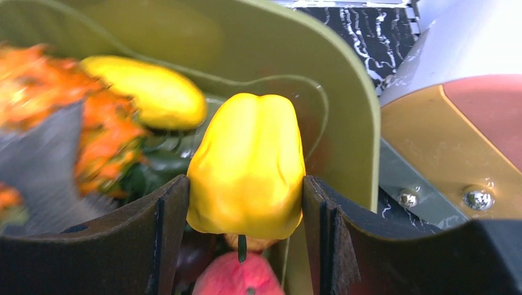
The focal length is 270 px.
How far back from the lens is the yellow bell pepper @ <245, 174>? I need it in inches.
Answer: 5.3 in, roughly.
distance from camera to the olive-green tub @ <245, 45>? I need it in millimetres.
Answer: Somewhere near 215 mm.
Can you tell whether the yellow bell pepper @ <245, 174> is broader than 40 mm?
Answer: yes
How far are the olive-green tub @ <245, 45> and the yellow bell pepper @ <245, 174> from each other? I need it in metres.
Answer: It's about 0.126 m.
